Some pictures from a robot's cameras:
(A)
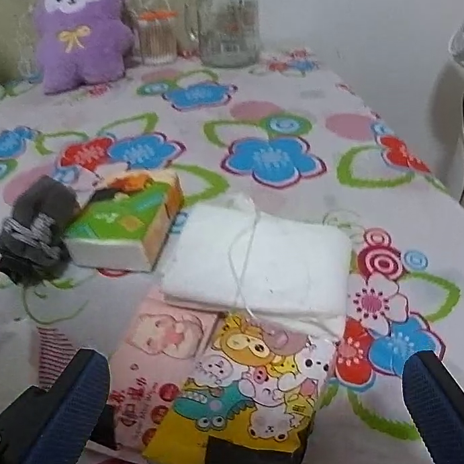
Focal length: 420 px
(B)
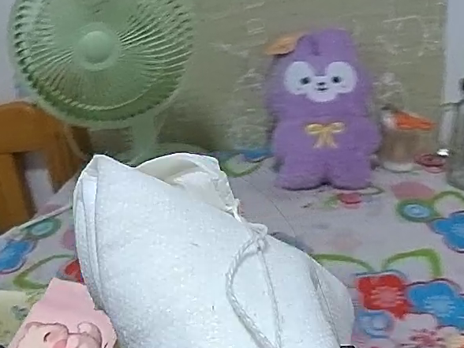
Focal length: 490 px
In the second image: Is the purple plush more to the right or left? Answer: right
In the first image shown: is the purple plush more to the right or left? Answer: left
